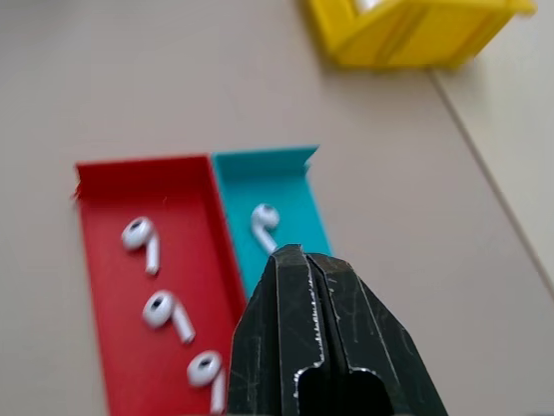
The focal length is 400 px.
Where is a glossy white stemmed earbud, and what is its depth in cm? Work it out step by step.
Location: (266, 217)
Edge pixels: (265, 204), (265, 250)
Apparent size = 250 - 204 = 46 px
Physical size: about 3.0 cm
Distance = focal length * physical size / apparent size = 400 * 3.0 / 46 = 26.1 cm
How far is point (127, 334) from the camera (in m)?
0.20
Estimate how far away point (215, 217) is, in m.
0.23
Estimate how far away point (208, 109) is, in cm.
28.0
